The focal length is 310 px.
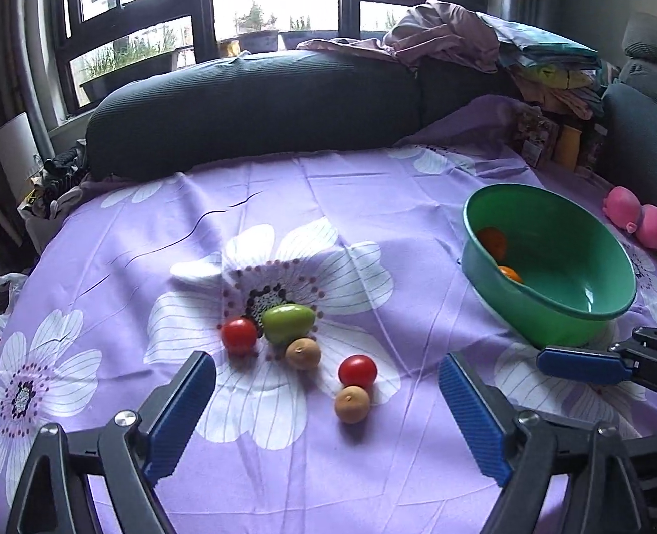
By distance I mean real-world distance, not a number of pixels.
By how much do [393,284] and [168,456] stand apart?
234mm

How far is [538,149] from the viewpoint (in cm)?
51.0

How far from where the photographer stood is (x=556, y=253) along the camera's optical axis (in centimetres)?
30.6

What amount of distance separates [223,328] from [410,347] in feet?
0.508

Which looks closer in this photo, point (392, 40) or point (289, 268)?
point (289, 268)

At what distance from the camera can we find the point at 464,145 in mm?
582

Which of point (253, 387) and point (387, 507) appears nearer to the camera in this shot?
point (387, 507)

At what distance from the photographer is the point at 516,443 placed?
0.199 ft

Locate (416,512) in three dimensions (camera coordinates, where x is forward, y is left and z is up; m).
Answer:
(0.135, -0.053, -0.147)

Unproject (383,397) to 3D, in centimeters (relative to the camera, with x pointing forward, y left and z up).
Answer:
(21.5, -4.1, -9.9)

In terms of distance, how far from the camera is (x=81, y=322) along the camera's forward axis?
26.2 cm

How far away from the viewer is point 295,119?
0.551 metres

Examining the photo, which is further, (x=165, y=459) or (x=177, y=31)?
(x=177, y=31)

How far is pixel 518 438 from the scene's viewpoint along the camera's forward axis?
6.1 cm

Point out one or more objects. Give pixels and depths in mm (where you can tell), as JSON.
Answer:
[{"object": "green mango", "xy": [287, 322], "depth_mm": 245}, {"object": "green bowl", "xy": [575, 312], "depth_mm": 168}, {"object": "dark sofa", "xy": [249, 110], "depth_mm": 530}, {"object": "pink pig toy", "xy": [652, 225]}]

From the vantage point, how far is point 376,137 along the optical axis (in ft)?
1.949

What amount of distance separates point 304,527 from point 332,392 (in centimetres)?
10.8

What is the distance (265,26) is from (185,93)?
0.807 meters
